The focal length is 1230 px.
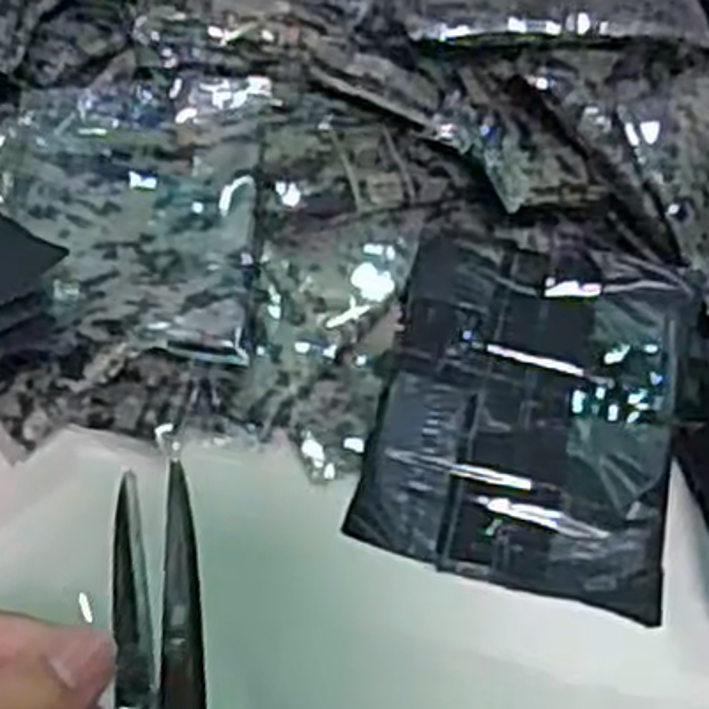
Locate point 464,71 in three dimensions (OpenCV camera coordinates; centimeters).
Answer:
(5.1, -13.4, 59.5)

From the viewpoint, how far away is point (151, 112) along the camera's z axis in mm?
591

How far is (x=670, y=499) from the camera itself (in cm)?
54.9

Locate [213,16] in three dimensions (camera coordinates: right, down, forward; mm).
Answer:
(-68, -161, 586)

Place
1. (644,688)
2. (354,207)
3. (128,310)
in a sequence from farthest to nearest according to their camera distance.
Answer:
(354,207) → (128,310) → (644,688)

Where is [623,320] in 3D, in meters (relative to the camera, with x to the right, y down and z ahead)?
(0.123, -0.015, 0.582)

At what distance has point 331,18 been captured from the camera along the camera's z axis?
0.574 meters

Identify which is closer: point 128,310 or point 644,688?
point 644,688

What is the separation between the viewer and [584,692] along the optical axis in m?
0.484

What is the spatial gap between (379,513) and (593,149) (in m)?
0.199

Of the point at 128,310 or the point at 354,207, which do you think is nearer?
the point at 128,310

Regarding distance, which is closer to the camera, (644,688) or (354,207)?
(644,688)

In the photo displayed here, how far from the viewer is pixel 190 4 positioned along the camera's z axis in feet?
1.923

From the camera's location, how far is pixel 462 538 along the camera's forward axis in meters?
0.527

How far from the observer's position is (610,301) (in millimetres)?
587

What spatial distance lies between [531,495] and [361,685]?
0.390 feet

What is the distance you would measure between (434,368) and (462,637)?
126mm

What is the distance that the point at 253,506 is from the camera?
0.520 metres

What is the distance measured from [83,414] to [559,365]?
0.216m

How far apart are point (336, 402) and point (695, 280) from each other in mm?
174

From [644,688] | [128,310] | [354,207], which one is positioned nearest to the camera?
[644,688]

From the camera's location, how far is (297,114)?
0.597 metres

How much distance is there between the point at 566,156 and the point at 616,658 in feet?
0.768
